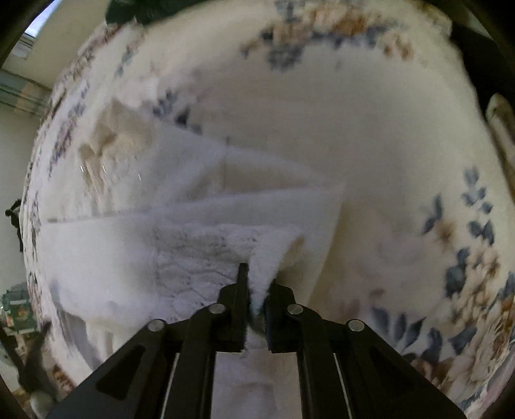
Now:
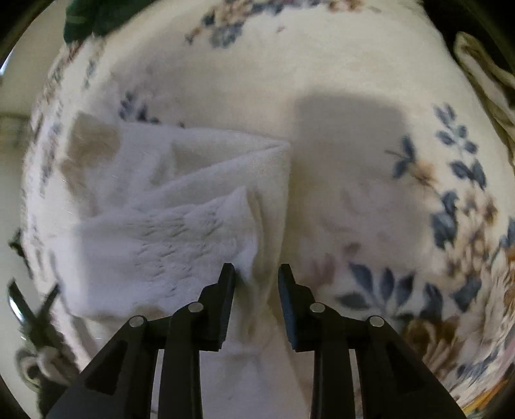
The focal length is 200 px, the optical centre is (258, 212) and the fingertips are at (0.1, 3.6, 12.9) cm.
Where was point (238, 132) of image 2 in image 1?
[294, 163]
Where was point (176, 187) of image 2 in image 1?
[217, 204]
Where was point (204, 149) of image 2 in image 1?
[256, 172]
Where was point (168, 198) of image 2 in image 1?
[206, 215]
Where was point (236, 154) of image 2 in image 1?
[289, 185]
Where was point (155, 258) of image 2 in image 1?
[183, 274]
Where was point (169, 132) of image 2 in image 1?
[214, 145]
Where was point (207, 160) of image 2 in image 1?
[257, 184]
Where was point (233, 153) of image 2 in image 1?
[287, 184]
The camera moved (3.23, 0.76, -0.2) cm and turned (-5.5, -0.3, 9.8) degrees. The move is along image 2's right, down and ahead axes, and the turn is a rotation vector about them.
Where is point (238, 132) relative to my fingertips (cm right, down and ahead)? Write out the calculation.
Same point in image 1: (294, 163)
Lens distortion: too large to triangulate
Depth ~ 14.3 cm
Right of the camera ~ -1.5 cm
Down from the camera ~ -6.1 cm
Offset = (right, down, depth) - fingertips = (-1.5, -6.1, 14.3) - (0.1, 3.6, 12.9) = (-1.6, -9.7, 1.4) cm
Is that point where the fingertips would close? no
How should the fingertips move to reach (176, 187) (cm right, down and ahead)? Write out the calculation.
Same point in image 1: (217, 204)
Lens distortion: too large to triangulate
Depth ~ 13.7 cm
Right of the camera ~ -6.0 cm
Down from the camera ~ -1.8 cm
Offset = (right, down, depth) - fingertips = (-6.0, -1.8, 13.7) - (0.1, 3.6, 12.9) = (-6.1, -5.4, 0.8) cm
Is that point where the fingertips would close? no
